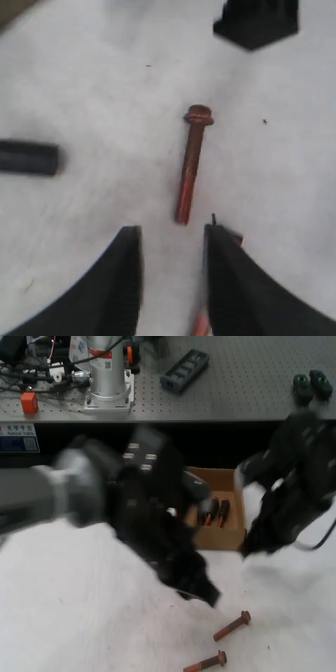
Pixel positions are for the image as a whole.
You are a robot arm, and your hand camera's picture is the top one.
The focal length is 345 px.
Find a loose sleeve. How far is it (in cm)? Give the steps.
Location: (24, 157)
Opposite edges: (22, 173), (25, 142)
Size in the image = sqrt((25 - 22)^2 + (173 - 142)^2) = 31 px
Physical size: about 1.8 cm
Distance = focal length * physical size / size in the image = 345 * 1.8 / 31 = 20.0 cm
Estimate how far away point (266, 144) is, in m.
0.252
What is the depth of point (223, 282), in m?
0.087
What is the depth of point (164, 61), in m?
0.248
